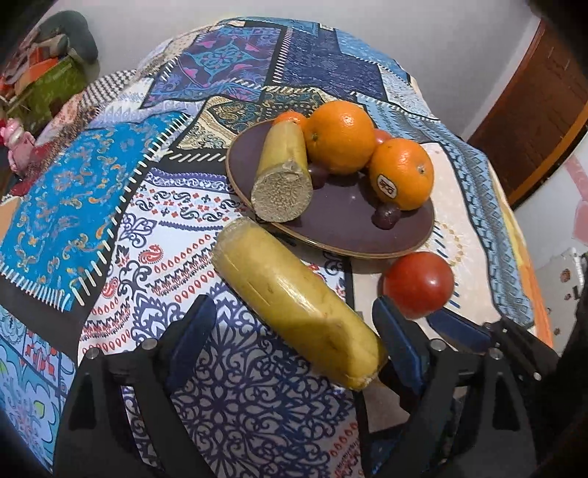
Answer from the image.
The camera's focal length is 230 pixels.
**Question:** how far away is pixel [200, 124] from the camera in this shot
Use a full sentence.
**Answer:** The estimated depth of pixel [200, 124] from the camera is 8.8 inches.

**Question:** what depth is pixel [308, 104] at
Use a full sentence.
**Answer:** In camera coordinates, pixel [308, 104] has a depth of 10.6 inches.

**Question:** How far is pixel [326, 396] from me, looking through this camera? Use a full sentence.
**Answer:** In camera coordinates, pixel [326, 396] has a depth of 3.9 inches.

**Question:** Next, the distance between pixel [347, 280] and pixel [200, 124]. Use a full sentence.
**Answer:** distance from pixel [347, 280] to pixel [200, 124] is roughly 9.0 inches

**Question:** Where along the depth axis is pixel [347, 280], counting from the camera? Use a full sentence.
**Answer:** Looking through the camera, pixel [347, 280] is about 5.7 inches away.

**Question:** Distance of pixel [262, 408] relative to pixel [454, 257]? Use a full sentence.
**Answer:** A straight line from pixel [454, 257] to pixel [262, 408] would be 7.9 inches long.

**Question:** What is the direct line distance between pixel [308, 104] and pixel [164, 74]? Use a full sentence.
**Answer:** The vector from pixel [308, 104] to pixel [164, 74] has a length of 10.2 inches.

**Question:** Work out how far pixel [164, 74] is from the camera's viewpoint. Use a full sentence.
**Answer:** The distance between the lens and pixel [164, 74] is 10.2 inches.

